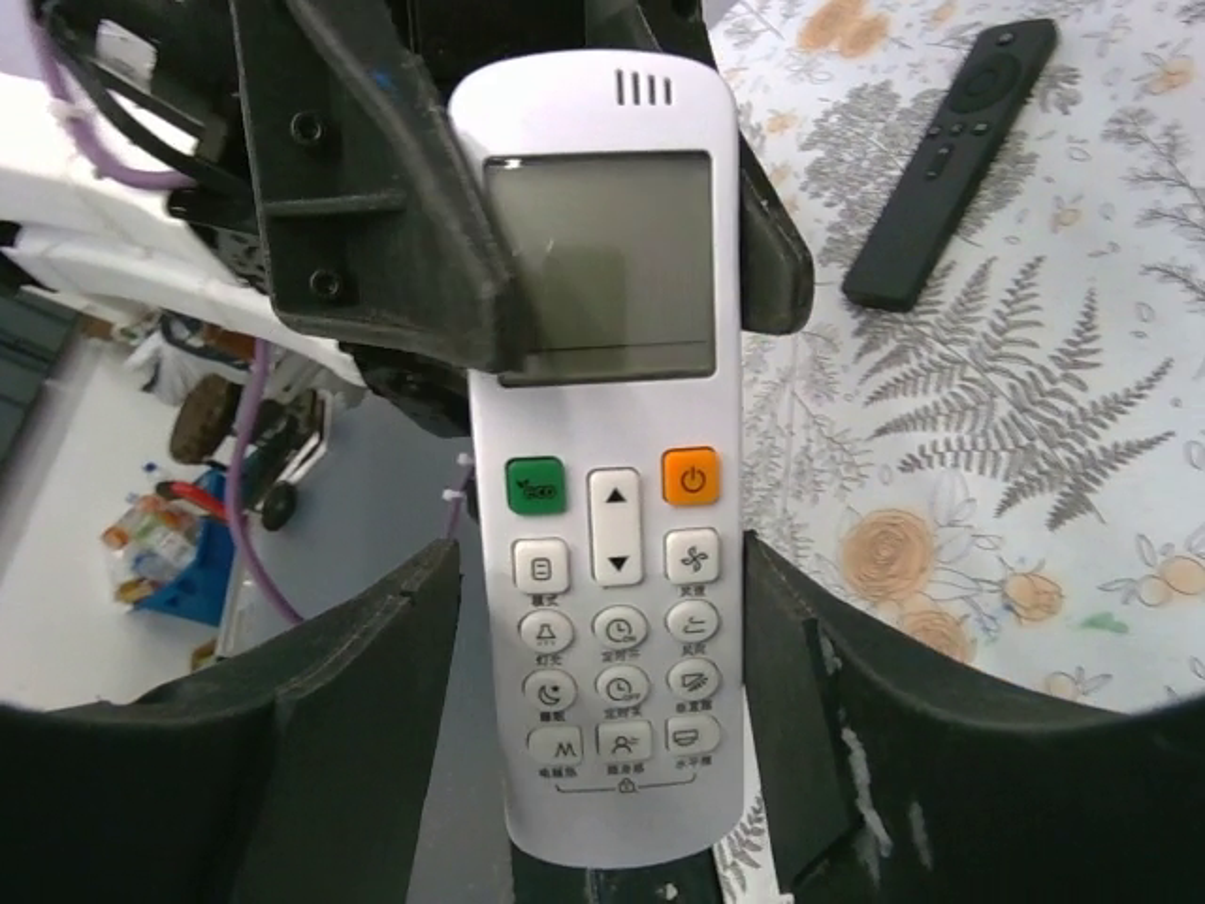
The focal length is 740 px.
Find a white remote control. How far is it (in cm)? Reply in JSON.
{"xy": [599, 151], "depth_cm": 11.4}
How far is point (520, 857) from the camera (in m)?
0.37
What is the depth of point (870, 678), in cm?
8.0
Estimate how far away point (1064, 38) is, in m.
0.34
